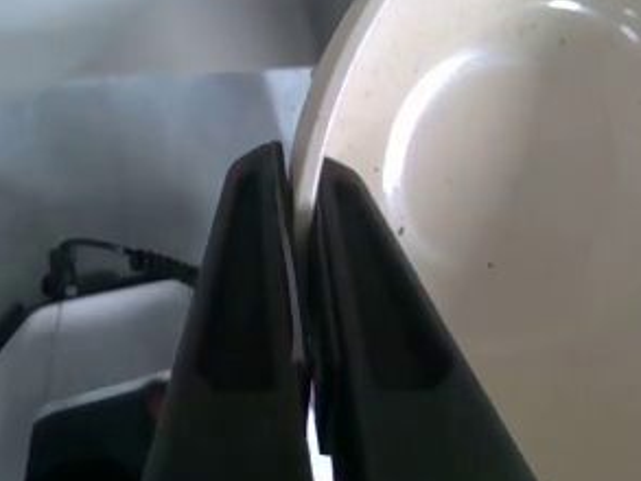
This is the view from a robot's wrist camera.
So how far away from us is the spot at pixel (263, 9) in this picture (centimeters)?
89.5
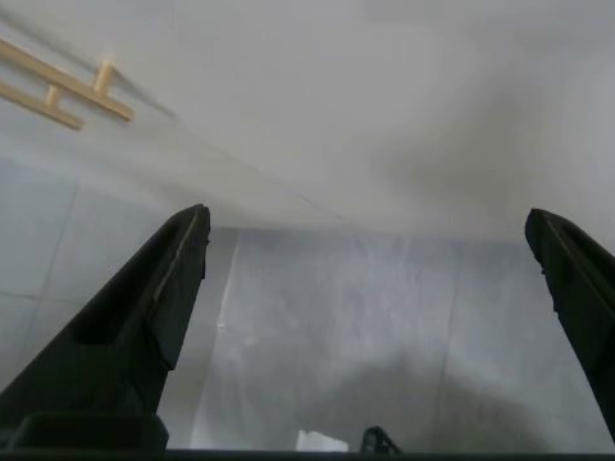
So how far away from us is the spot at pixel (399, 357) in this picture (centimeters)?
74.4
